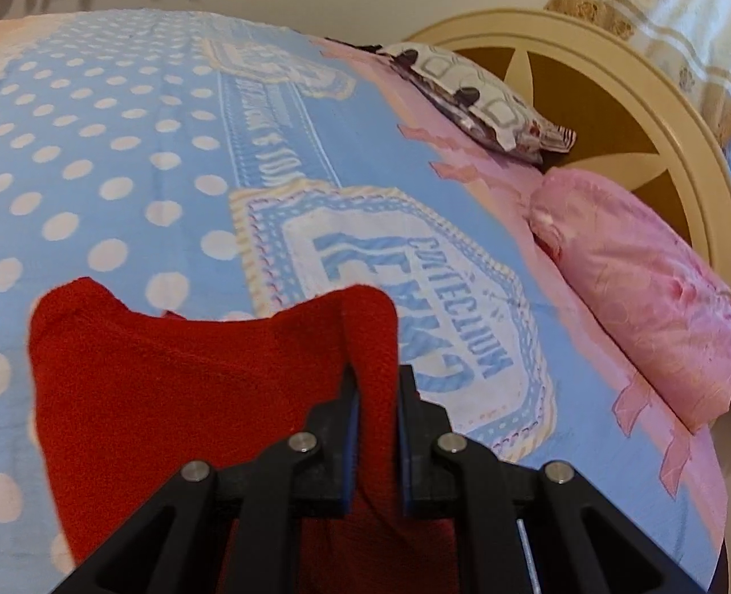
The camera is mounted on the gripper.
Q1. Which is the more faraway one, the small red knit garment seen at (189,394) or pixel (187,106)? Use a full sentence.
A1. As for the small red knit garment seen at (189,394) and pixel (187,106), the farther away is pixel (187,106).

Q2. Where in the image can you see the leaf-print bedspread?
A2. I don't see any leaf-print bedspread in this image.

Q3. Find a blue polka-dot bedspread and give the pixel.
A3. (103,154)

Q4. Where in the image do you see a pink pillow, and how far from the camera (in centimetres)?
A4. (639,291), 42.6 cm

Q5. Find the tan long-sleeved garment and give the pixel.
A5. This photo doesn't show any tan long-sleeved garment.

